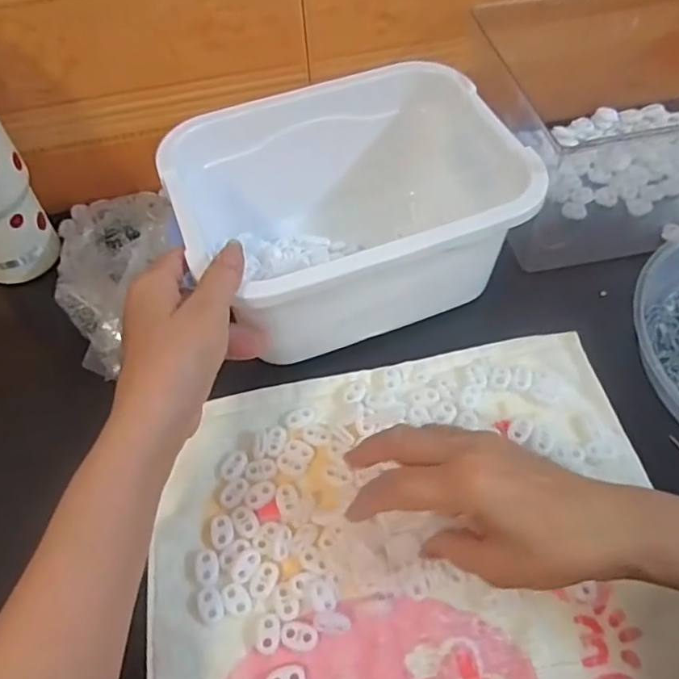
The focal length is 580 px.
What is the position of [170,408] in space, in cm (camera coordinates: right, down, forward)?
(-8.5, 3.5, 29.4)

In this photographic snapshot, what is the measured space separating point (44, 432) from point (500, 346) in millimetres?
391

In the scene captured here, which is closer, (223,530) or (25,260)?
(223,530)

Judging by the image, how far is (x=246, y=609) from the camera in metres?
0.36

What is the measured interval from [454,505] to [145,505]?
0.504ft

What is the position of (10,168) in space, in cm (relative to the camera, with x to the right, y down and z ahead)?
(-26.2, -13.6, 46.3)

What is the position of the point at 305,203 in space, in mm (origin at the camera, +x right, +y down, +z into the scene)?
(-32, -126, 542)

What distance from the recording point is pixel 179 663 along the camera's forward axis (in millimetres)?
345

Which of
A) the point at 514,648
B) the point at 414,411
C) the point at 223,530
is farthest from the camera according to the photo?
the point at 414,411

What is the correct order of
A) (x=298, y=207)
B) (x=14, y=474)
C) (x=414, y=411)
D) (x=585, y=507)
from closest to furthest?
(x=585, y=507)
(x=414, y=411)
(x=14, y=474)
(x=298, y=207)

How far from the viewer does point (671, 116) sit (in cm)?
59.7

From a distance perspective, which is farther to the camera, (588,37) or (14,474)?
(588,37)

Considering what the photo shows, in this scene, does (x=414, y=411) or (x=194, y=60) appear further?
(x=194, y=60)

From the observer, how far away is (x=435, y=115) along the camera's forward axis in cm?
49.2

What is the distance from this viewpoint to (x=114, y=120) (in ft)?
1.77

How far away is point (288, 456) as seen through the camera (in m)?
0.41

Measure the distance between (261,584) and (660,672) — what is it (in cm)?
23.8

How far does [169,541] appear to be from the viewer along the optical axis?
15.07 inches

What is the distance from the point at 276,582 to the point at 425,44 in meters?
0.47

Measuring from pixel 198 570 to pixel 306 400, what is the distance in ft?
0.46

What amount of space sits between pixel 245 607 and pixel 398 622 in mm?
94

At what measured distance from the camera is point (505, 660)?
340mm

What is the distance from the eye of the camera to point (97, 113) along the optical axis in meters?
0.53
